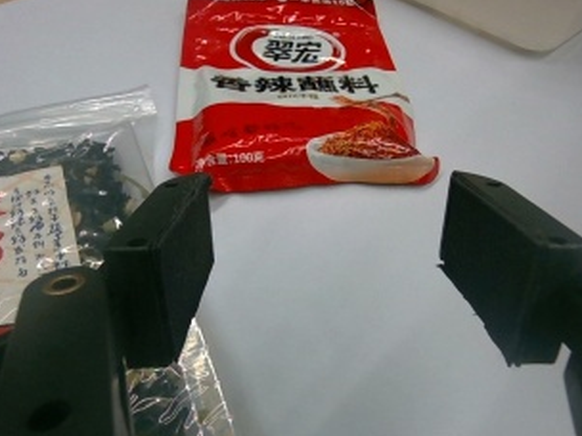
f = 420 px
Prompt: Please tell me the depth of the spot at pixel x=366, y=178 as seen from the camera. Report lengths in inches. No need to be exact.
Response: 9in

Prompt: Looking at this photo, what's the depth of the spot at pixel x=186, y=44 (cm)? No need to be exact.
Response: 31cm

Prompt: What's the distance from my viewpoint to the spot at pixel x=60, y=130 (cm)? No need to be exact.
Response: 24cm

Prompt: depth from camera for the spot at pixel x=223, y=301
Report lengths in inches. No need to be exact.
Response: 7in

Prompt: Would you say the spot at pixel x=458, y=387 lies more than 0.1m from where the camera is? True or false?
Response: True

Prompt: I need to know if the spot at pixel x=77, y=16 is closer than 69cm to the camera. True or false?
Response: True

